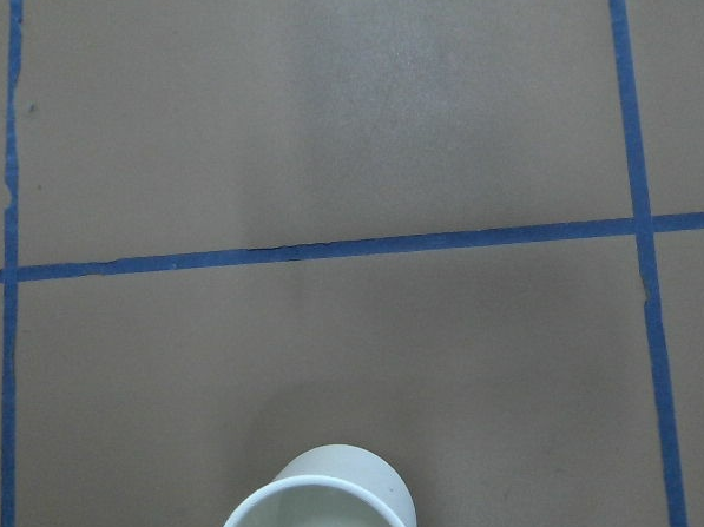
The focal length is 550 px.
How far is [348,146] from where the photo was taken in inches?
13.58

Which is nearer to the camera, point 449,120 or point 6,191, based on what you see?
point 449,120

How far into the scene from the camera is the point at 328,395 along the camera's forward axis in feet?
1.083

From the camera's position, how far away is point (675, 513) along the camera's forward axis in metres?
0.300

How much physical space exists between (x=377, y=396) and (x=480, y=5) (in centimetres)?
25.3

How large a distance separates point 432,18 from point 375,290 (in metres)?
0.177

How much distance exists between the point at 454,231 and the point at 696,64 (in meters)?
0.177

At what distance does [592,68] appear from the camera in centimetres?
33.2

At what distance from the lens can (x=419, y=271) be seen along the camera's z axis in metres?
0.331

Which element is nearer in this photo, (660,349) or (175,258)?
(660,349)

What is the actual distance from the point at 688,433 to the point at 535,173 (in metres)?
0.172

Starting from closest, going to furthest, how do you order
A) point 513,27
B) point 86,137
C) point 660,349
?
1. point 660,349
2. point 513,27
3. point 86,137

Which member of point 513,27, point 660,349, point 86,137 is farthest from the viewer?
point 86,137

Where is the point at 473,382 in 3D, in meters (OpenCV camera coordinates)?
(0.072, 0.071, 0.321)

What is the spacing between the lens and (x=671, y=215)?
1.041ft

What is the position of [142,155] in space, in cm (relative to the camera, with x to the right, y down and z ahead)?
(-13.8, -7.1, 36.1)

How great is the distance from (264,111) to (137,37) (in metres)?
0.105

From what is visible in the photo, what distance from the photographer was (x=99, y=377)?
13.70 inches

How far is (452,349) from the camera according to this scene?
12.76 inches

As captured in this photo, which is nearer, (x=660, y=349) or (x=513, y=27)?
(x=660, y=349)

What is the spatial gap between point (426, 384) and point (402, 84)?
18.7 cm

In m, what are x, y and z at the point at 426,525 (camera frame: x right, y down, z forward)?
(0.043, 0.153, 0.315)

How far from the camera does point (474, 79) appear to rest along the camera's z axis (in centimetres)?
34.0
